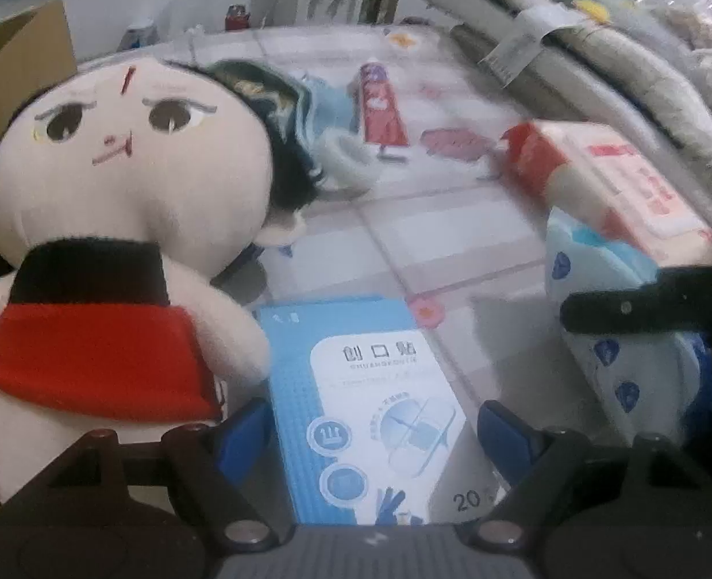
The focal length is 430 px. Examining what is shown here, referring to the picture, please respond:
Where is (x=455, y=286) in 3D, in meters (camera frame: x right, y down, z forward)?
(0.057, -0.002, 0.244)

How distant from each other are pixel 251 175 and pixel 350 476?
11.9 cm

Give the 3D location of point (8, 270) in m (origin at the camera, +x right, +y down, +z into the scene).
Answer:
(-0.142, -0.010, 0.133)

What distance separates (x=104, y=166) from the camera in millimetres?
129

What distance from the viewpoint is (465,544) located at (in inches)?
2.24

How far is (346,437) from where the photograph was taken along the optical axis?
0.428ft

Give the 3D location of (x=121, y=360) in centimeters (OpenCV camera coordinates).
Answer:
(-7.4, 2.1, 12.0)

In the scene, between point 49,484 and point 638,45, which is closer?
point 49,484

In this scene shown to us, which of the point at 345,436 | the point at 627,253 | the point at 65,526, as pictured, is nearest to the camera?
the point at 65,526

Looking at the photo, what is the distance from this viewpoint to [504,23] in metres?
0.408

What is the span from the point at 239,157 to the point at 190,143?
0.023m

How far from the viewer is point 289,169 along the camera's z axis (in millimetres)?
189

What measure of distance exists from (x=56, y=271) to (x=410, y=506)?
136 mm

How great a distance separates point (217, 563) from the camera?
0.168 ft

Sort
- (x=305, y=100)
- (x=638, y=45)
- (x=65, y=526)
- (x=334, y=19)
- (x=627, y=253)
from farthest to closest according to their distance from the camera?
1. (x=334, y=19)
2. (x=638, y=45)
3. (x=305, y=100)
4. (x=627, y=253)
5. (x=65, y=526)

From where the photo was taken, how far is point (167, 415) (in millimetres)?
127

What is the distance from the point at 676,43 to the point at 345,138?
38.5 cm

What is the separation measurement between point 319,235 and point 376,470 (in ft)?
0.522

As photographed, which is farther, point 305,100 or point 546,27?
point 546,27

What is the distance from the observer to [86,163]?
127 mm

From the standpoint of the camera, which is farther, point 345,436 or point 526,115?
point 526,115

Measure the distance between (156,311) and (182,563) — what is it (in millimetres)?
95

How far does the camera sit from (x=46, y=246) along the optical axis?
120 mm
